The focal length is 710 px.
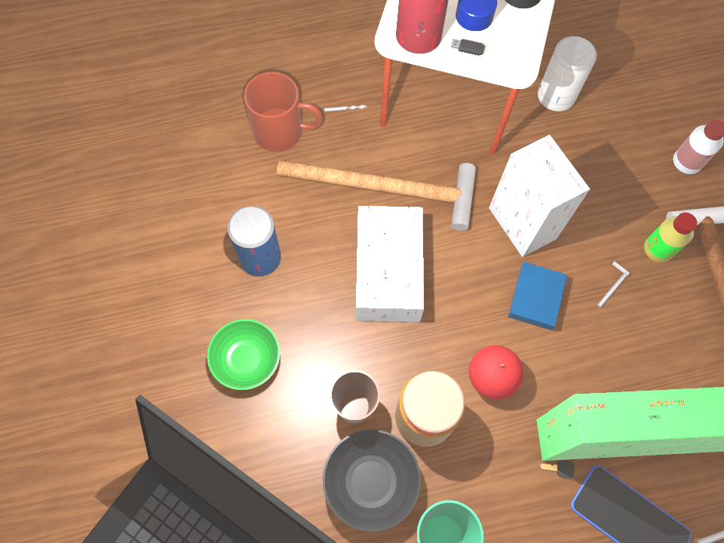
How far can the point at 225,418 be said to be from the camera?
1037mm

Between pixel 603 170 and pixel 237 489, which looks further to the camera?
pixel 603 170

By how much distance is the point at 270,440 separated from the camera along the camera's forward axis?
1.03m

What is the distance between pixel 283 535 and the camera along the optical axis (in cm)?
86.1

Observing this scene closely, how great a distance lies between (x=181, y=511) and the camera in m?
0.98

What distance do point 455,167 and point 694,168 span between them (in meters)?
0.39

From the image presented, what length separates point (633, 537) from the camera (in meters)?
0.98

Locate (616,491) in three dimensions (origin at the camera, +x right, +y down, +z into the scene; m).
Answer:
(0.357, 0.308, 1.001)

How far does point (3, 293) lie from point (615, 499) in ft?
3.13

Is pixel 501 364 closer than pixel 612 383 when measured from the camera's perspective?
Yes

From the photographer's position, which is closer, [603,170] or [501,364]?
[501,364]

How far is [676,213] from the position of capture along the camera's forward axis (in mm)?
1140

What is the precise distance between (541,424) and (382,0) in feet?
2.64

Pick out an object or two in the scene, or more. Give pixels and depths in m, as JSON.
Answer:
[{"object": "cup", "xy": [354, 395], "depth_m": 1.048}, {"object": "bowl", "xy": [371, 480], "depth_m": 1.005}]

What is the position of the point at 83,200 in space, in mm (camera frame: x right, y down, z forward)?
(-452, -114, 1158)

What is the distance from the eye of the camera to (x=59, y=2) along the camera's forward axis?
1.30 meters

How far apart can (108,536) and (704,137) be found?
3.474ft

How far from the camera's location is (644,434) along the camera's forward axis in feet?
2.79
